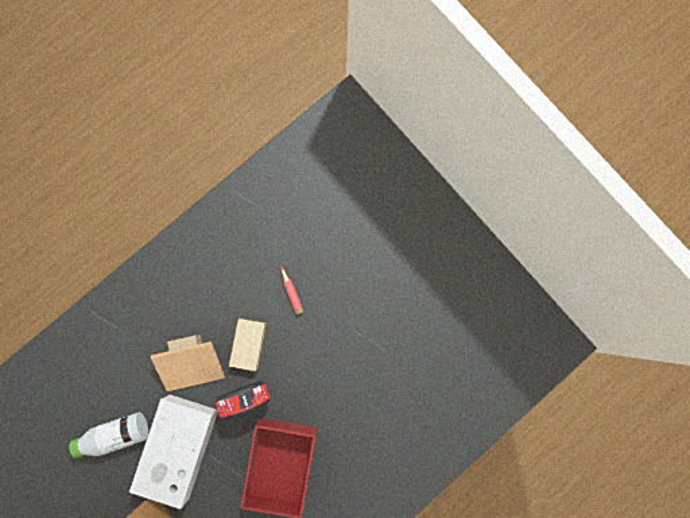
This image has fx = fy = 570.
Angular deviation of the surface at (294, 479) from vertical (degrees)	90
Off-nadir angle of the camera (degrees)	6
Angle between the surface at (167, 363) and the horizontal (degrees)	38
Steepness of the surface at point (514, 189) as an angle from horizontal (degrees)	90
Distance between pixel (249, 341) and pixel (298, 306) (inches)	4.0
